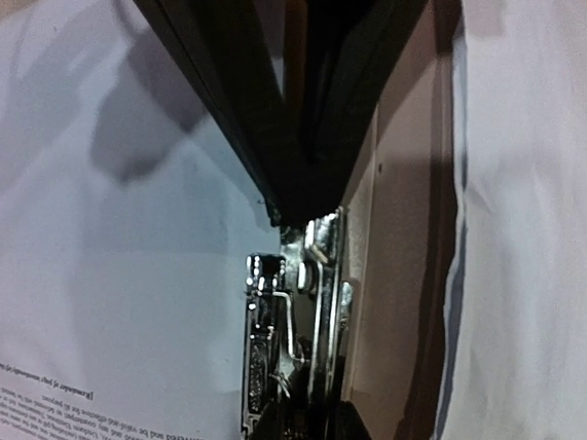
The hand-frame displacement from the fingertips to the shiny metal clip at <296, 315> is 0.1 inches left, 1.1 inches up and 0.5 inches forward.
